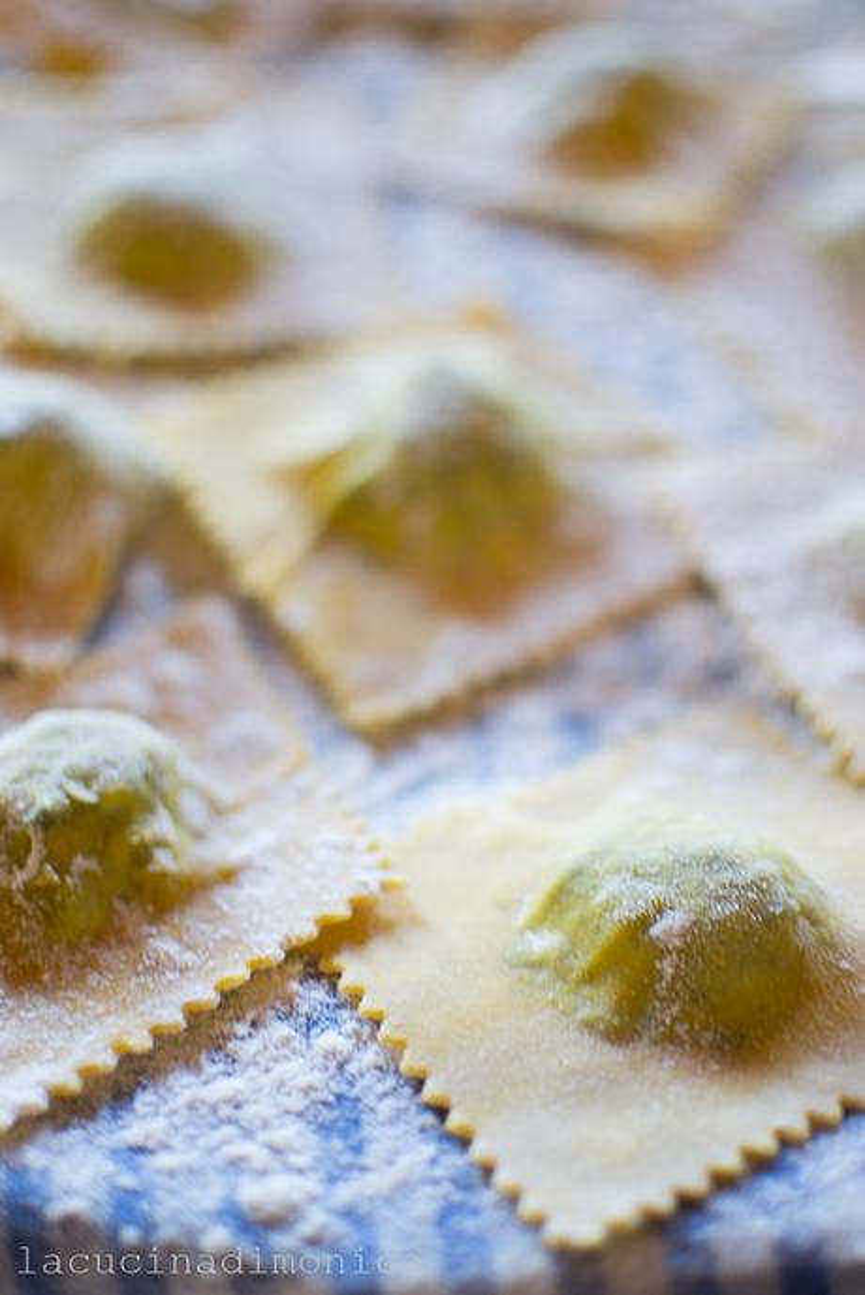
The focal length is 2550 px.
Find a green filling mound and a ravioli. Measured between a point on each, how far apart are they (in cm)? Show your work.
Green filling mound: pixel (681, 944), depth ≈ 25.4 cm
Ravioli: pixel (424, 508), depth ≈ 31.9 cm
Gap in the image plane ≈ 5.4 cm
Depth gap = 31.9 - 25.4 = 6.5 cm
Distance = sqrt(gap in the image plane^2 + depth gap^2) = sqrt(5.4^2 + 6.5^2) = 8.5 cm
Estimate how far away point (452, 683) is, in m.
0.31
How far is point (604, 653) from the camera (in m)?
0.32
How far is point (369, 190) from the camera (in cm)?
40.8
